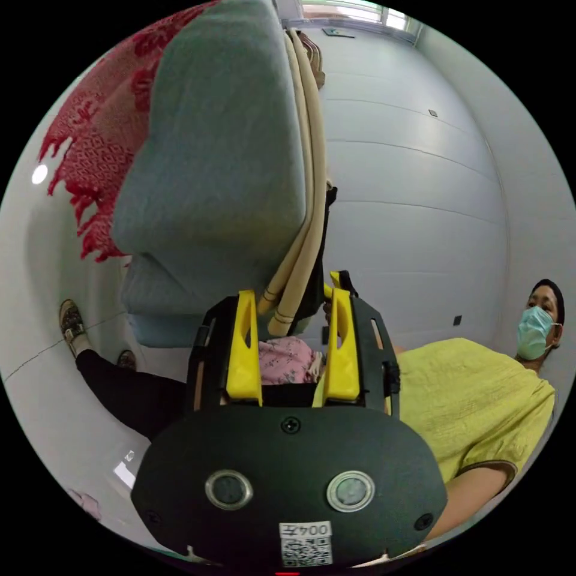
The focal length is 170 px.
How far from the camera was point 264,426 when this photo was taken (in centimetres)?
4.5

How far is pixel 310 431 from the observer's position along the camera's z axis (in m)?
0.04

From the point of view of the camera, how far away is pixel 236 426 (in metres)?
0.04
